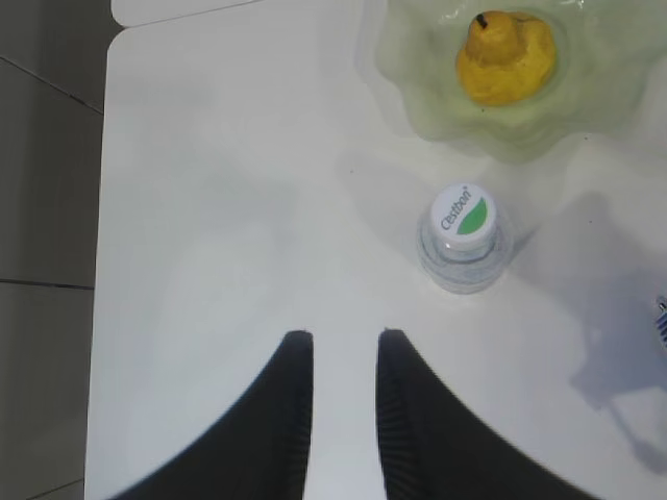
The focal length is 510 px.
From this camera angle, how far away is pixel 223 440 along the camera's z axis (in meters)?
0.075

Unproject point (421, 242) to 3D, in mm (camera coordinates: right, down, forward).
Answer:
(53, 5, 311)

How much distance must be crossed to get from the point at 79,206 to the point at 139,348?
2.417 feet

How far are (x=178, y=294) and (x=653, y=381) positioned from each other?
15.61 inches

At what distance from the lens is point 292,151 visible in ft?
1.581

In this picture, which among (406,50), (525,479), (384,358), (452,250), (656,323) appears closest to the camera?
(525,479)

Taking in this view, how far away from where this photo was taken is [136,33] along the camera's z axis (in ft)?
1.827

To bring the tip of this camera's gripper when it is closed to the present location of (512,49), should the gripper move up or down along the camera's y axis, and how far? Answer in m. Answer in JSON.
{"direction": "up", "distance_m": 0.164}

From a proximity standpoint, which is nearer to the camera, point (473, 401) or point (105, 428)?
point (473, 401)

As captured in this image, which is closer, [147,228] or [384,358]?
[384,358]

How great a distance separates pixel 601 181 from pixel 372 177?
0.602 ft

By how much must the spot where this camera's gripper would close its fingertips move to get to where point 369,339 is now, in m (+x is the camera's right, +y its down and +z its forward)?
(0.027, 0.057, 0.310)

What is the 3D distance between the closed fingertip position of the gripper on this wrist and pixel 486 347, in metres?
0.314

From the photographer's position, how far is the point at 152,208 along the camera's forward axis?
0.510 m

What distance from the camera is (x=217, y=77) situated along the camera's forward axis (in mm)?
519

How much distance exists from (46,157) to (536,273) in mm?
982

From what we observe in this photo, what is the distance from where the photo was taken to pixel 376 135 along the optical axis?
463 mm

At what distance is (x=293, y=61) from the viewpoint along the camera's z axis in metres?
0.500

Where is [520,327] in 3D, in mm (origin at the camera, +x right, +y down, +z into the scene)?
(145, 74, 402)

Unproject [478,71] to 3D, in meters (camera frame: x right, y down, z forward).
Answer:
(0.110, -0.124, 0.393)

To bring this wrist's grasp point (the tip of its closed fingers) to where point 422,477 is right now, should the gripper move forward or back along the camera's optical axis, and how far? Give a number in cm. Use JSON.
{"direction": "back", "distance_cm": 5.4}

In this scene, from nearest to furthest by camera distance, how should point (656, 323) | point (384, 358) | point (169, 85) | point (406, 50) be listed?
1. point (384, 358)
2. point (656, 323)
3. point (406, 50)
4. point (169, 85)

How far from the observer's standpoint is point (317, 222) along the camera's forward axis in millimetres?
462

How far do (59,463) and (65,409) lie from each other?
0.322 ft

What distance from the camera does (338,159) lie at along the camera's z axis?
46.8cm

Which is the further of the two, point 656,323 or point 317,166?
point 317,166

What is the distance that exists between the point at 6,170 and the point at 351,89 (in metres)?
0.764
